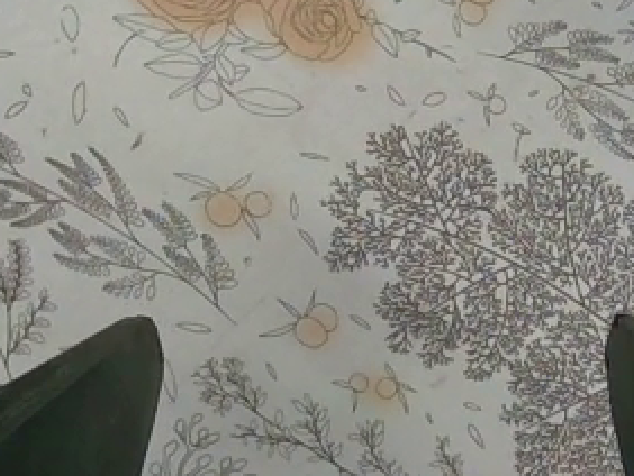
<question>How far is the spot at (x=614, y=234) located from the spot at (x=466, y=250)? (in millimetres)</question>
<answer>49 millimetres</answer>
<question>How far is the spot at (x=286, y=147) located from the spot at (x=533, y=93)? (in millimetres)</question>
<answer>81 millimetres</answer>
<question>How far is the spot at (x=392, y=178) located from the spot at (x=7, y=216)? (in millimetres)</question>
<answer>121 millimetres</answer>
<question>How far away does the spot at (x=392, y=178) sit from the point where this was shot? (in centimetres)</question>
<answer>28.0 centimetres</answer>
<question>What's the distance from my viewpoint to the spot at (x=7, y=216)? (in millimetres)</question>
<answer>284 millimetres</answer>
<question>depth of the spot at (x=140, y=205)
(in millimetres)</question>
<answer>283 millimetres</answer>
